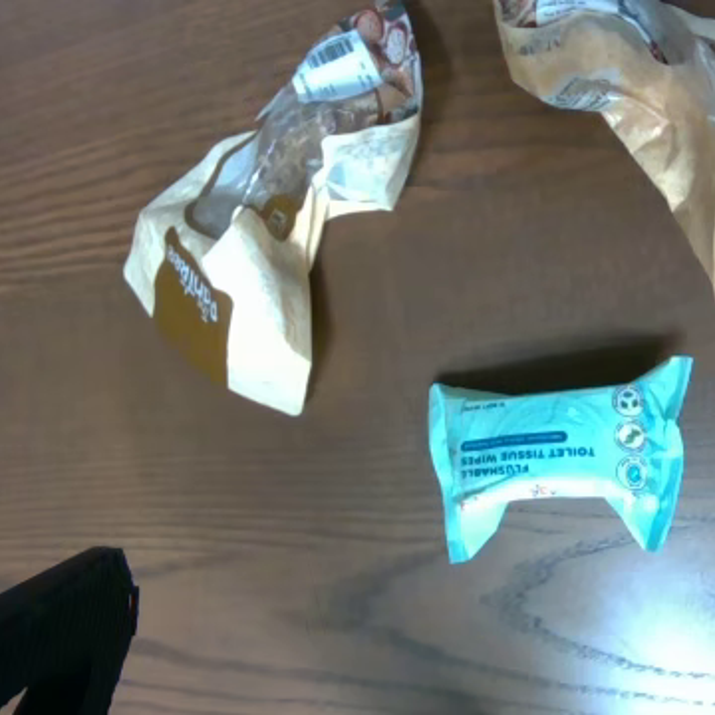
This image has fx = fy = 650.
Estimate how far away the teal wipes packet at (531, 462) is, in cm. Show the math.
Real span ~ 11.1 cm
Endpoints: (435, 469), (681, 452)
Span in the image = sqrt((681 - 435)**2 + (469 - 452)**2) = 247 px
Distance from the camera = focal length * real span / span in the image = 650 * 11.1 / 247 = 29.2 cm
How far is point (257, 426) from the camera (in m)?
0.372
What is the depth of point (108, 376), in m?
0.400
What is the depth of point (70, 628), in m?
0.079
